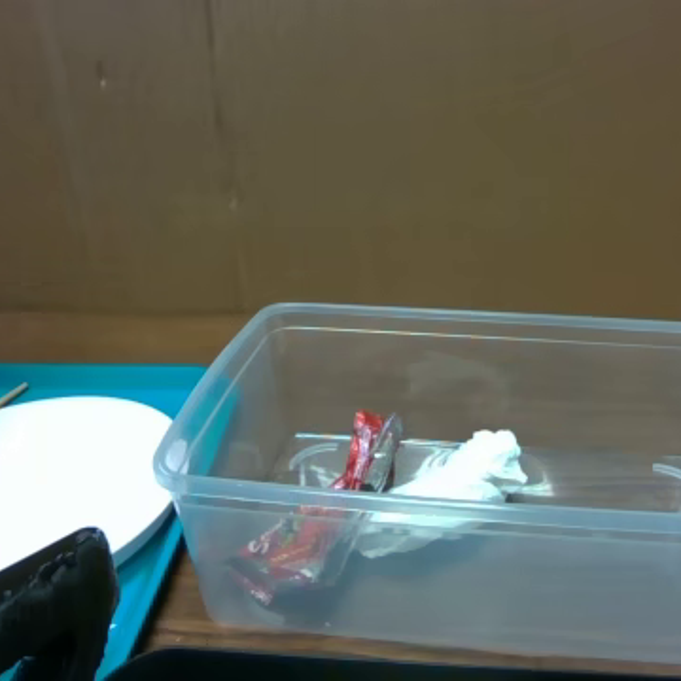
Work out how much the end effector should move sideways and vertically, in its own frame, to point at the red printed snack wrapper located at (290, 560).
5.2 cm left, 13.1 cm down
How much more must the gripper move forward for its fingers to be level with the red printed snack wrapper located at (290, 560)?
Approx. 13.4 cm
